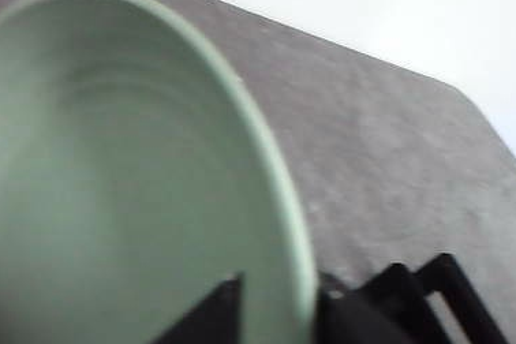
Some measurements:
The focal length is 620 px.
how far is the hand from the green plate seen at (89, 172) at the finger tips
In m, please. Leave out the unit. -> 0.100
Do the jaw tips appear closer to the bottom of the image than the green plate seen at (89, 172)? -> yes
